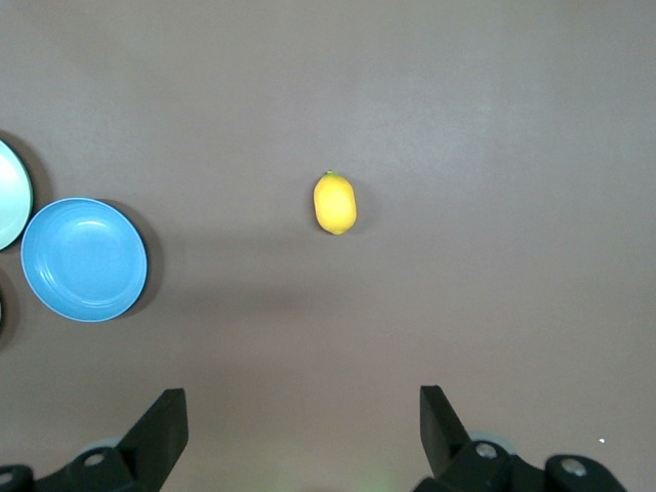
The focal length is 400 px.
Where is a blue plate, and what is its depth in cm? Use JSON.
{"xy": [83, 251], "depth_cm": 62.3}
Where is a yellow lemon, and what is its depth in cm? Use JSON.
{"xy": [335, 210], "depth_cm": 55.4}
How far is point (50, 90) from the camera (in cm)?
59.4
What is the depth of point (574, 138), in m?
0.579
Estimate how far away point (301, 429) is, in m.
0.671
